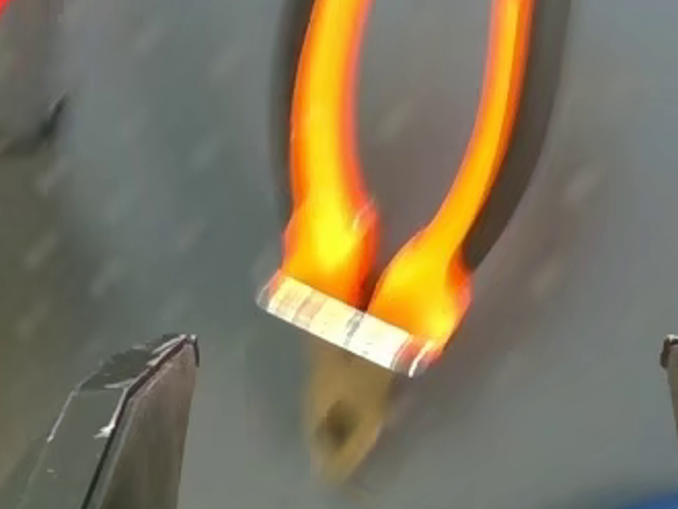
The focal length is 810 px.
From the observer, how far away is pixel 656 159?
0.183 m

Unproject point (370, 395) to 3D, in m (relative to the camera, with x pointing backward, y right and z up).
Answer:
(-0.195, 0.008, -0.034)

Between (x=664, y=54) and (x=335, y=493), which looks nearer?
(x=664, y=54)

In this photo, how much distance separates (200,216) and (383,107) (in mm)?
61

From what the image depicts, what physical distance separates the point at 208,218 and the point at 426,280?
8.2 cm

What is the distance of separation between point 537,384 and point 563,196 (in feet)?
0.156

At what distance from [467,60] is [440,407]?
0.289ft

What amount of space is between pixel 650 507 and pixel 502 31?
122 mm

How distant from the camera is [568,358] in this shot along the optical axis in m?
0.197

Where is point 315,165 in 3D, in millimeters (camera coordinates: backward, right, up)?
(-172, -5, 19)

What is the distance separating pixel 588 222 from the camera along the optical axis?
0.626ft

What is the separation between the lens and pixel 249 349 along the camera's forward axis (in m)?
0.231

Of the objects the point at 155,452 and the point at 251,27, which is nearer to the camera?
the point at 155,452

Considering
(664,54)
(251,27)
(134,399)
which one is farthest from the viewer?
(251,27)

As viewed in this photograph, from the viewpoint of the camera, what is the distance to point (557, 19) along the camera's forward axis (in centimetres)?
14.5

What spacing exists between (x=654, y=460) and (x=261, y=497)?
0.112 meters

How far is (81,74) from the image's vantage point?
0.238m

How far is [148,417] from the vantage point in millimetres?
101

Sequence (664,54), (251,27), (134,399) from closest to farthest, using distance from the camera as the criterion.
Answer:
(134,399) → (664,54) → (251,27)

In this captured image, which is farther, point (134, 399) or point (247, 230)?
point (247, 230)

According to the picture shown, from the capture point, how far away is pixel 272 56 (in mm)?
215

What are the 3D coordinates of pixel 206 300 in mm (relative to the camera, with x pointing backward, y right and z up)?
(-234, -38, -13)

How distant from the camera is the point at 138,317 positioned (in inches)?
9.59
